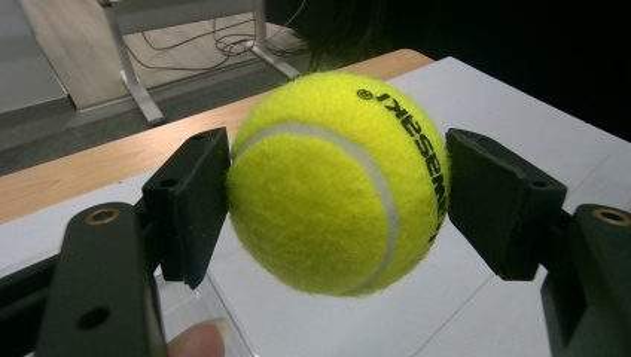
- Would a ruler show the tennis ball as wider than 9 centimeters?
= Nope
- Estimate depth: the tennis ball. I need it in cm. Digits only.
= 8.2
